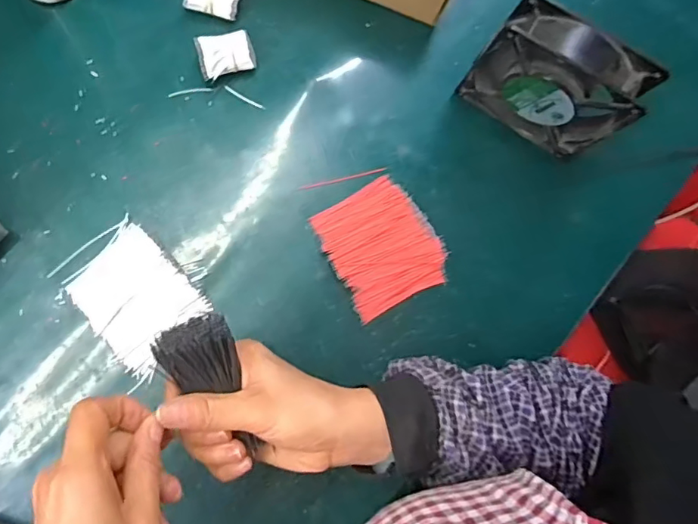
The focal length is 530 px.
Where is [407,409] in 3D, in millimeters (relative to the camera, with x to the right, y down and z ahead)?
(35, 94, 361)

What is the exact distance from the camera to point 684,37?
0.596 meters

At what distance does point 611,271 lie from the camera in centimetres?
51.8

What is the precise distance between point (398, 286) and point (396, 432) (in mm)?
152

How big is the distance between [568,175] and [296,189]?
25.1 centimetres

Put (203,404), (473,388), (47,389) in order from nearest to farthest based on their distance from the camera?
(203,404) → (473,388) → (47,389)

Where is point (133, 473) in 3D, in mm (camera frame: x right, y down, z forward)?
(-119, 115, 285)

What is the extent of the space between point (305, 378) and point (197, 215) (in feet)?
0.647

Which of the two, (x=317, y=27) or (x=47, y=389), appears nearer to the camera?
(x=47, y=389)

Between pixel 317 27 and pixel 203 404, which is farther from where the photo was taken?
pixel 317 27

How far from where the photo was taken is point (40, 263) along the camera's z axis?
0.436 m

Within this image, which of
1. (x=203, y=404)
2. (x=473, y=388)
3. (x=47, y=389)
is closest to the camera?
(x=203, y=404)

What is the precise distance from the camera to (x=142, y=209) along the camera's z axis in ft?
1.490

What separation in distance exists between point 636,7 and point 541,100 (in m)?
0.230

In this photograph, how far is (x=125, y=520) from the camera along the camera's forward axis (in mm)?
266

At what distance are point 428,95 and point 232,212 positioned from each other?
21.9 cm

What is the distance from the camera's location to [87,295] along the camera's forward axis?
42.9 cm

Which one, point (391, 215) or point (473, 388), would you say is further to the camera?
point (391, 215)

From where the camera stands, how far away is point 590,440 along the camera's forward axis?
38.9cm

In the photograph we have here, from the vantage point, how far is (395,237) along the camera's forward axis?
1.579ft

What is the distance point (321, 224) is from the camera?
1.591ft

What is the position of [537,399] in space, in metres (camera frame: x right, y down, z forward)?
(0.127, 0.093, 0.400)

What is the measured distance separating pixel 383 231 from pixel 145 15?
314 mm
